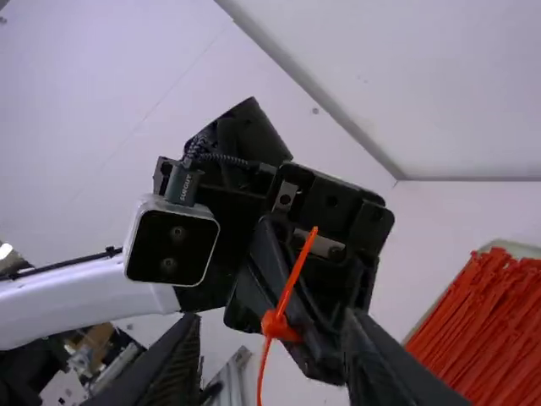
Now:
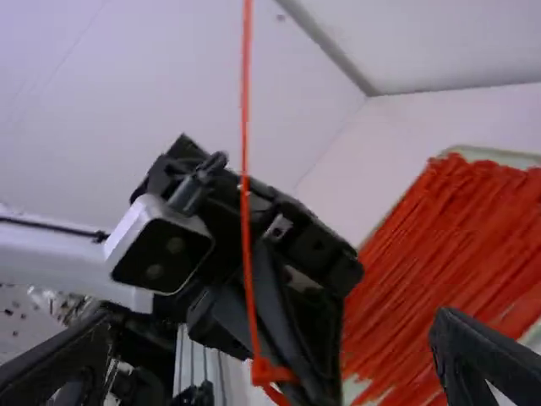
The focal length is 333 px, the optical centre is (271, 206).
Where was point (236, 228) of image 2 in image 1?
moved
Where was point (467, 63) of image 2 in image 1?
[500, 159]
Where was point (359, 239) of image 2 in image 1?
[403, 332]
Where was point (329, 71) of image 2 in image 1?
[360, 157]
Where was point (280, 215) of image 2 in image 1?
moved
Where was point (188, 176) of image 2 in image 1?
moved
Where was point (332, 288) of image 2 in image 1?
moved
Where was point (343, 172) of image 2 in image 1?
hidden
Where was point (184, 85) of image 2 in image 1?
hidden
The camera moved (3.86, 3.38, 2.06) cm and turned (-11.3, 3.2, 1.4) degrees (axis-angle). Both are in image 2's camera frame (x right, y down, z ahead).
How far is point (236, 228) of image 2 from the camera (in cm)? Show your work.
Same point in image 1: it moved, so can't triangulate
Depth ≈ 19.6 cm
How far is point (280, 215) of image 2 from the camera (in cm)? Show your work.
Same point in image 1: it moved, so can't triangulate
Depth ≈ 19.6 cm
